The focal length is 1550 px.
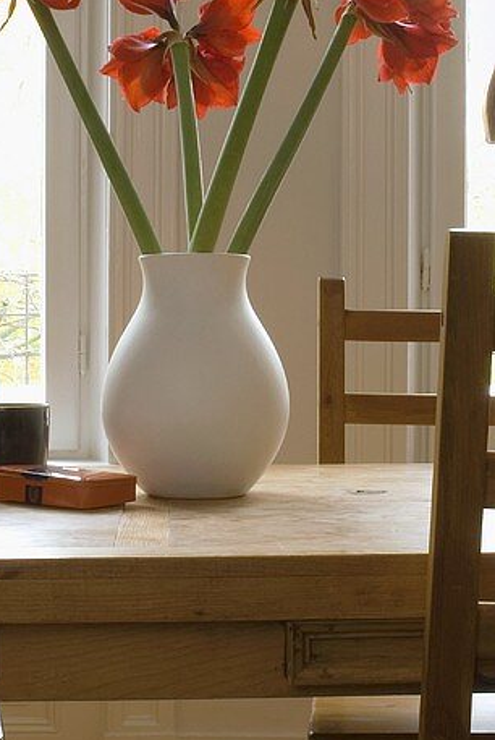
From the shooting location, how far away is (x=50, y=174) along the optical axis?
10.2ft

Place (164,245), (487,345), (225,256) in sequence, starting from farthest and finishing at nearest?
(164,245)
(225,256)
(487,345)

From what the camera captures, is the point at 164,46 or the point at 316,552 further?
the point at 164,46

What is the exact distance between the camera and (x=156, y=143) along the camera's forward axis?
2.96m

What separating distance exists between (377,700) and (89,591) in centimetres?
76

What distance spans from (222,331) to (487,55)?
1.64 metres

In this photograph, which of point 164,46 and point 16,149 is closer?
point 164,46

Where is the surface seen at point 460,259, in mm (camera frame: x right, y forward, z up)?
(155, 1127, 80)

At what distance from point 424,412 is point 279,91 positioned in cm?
90

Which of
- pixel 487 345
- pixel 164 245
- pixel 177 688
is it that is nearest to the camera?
pixel 487 345

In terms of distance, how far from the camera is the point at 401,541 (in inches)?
56.4

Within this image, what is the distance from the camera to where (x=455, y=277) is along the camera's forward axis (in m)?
1.13

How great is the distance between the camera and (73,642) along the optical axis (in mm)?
1343

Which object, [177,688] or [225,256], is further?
[225,256]

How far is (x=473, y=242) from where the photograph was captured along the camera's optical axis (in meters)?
1.12

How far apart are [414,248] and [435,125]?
0.83ft

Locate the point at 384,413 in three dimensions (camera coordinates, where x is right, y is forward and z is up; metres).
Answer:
(0.21, 2.33, -0.07)

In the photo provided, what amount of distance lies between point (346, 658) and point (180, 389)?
422 millimetres

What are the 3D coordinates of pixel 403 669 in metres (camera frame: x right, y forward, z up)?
(0.14, 1.38, -0.26)

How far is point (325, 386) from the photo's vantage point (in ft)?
7.56

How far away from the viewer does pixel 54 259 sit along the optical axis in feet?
10.2

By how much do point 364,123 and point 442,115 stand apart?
0.21m

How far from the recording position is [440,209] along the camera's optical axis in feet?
10.2
